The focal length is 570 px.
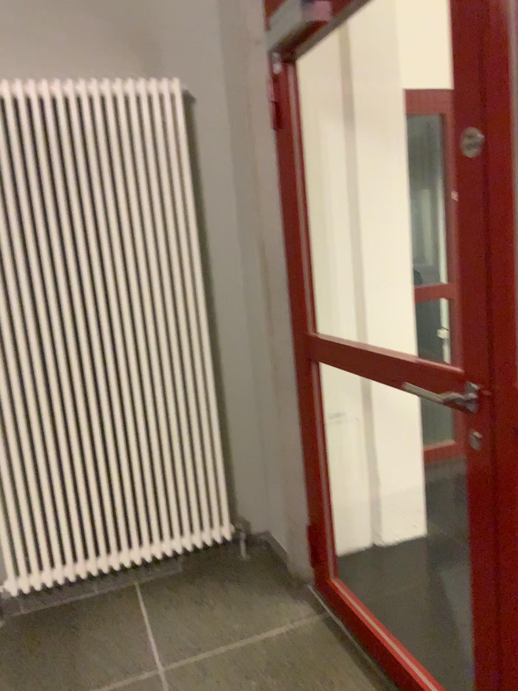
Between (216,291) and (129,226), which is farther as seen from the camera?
(216,291)

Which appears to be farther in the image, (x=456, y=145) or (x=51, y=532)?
(x=51, y=532)

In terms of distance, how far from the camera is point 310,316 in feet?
6.91

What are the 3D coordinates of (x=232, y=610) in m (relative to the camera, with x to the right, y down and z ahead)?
(-0.10, 1.09, 2.30)

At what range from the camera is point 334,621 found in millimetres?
2180

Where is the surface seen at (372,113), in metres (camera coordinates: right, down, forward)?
(0.48, -0.94, 2.40)

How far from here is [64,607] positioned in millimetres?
2426

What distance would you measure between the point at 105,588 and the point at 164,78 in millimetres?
2200

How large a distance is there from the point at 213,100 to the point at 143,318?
988mm

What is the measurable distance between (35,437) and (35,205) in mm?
917

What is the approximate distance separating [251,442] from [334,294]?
2.65 ft

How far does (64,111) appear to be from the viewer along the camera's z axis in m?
2.21

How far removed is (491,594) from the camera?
132 centimetres

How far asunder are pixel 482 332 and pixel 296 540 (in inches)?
62.4

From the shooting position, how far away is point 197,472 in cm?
253

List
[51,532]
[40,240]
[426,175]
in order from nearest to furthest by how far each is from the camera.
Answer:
[40,240]
[51,532]
[426,175]

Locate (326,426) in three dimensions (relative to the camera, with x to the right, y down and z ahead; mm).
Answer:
(305, 393, 2541)

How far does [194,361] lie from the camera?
2482mm

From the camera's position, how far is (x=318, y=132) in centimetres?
237

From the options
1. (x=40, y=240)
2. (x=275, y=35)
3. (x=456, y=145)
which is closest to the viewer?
(x=456, y=145)

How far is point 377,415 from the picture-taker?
2.58m

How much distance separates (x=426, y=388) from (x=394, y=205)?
4.28 ft

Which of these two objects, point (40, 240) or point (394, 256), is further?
point (394, 256)
